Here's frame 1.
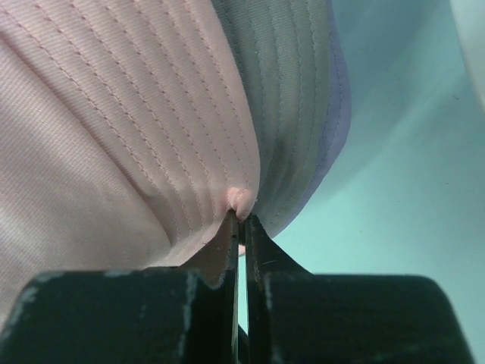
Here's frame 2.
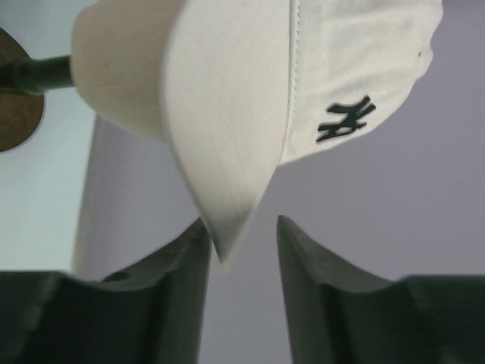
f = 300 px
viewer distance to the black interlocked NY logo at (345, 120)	6.4 inches.
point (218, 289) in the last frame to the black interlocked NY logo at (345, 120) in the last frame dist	13.9 inches.
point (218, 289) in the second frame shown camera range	17.5 inches.
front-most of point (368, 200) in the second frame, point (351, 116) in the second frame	Point (351, 116) in the second frame.
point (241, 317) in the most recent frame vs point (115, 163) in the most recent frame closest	Point (241, 317) in the most recent frame.
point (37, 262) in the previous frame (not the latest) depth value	4.4 inches.
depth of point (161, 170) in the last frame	20.1 inches.
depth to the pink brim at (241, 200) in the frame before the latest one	5.4 inches.
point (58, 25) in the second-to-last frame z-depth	3.6 inches.
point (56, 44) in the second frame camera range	16.6 inches.
